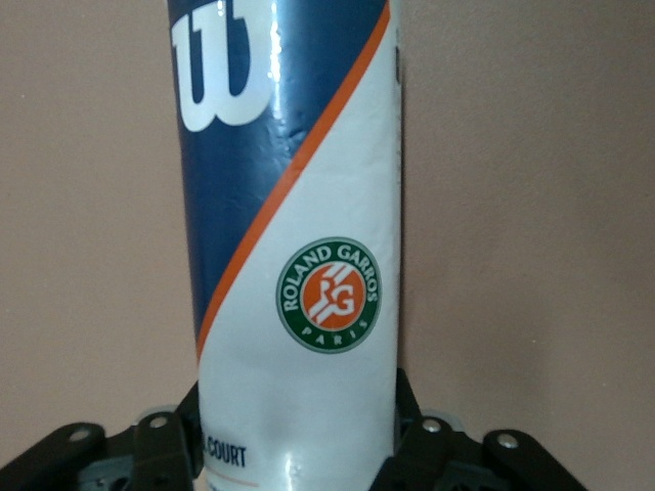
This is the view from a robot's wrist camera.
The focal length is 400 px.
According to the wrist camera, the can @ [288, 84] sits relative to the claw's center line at 10.7 centimetres up.
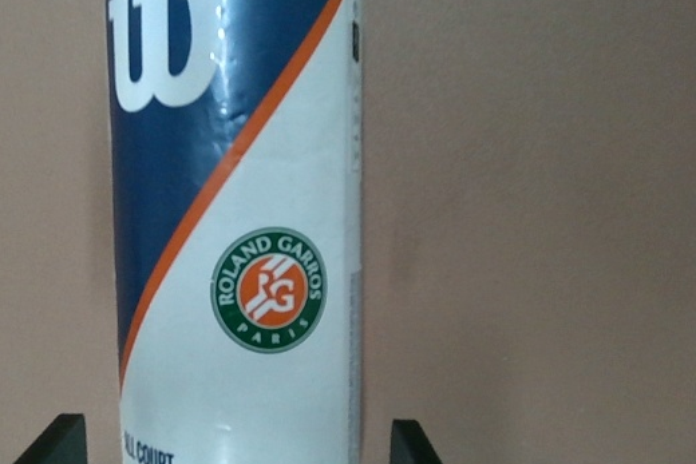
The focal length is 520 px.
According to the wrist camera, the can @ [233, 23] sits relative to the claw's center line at 11.8 centimetres up.
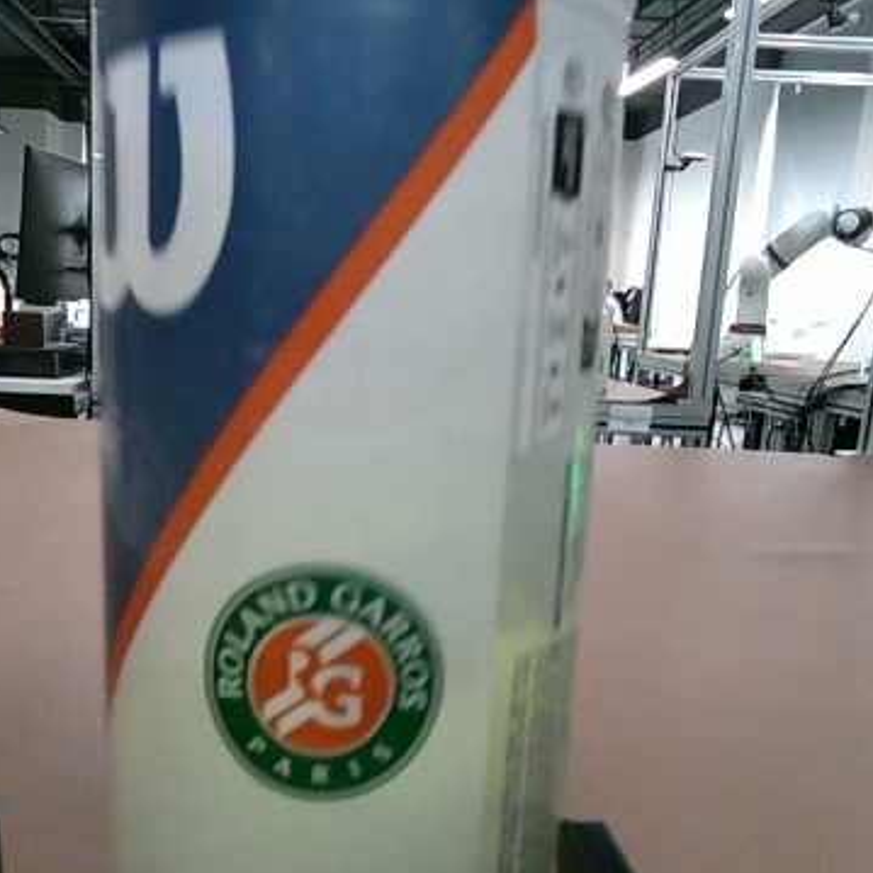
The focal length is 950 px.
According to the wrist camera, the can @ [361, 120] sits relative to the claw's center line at 10.9 centimetres up.
